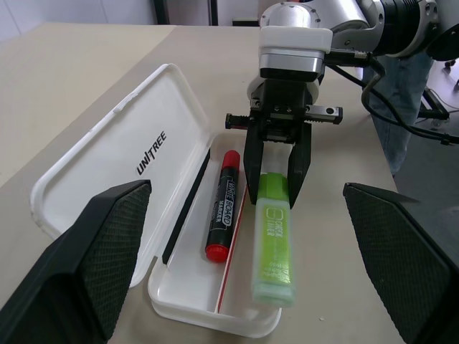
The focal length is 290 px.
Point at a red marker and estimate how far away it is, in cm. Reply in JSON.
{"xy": [221, 208], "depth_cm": 23.6}
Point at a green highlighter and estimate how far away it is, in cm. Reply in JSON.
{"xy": [272, 239], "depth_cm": 18.9}
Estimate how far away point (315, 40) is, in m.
0.186
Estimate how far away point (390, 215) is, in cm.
7.3
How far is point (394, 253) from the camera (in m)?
0.072
